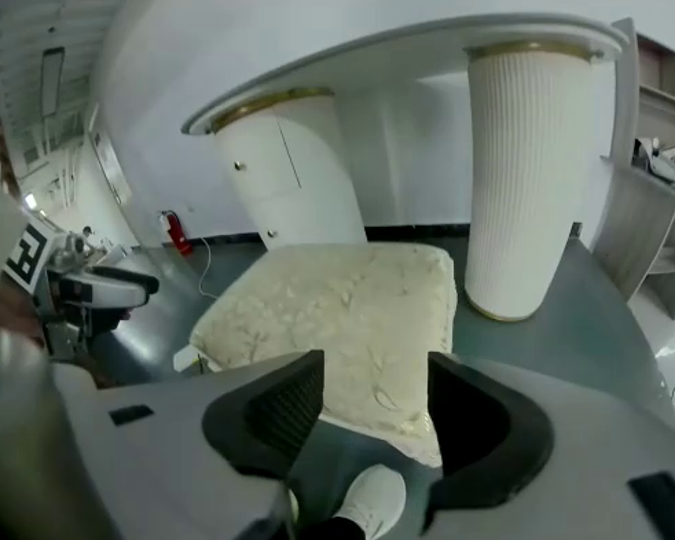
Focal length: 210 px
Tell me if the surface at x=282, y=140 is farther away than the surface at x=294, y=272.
yep
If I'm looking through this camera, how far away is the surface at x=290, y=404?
8.2 cm
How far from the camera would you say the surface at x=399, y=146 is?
64.9 cm
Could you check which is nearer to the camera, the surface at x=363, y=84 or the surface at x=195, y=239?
the surface at x=363, y=84
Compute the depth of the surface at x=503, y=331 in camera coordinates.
48.8 cm
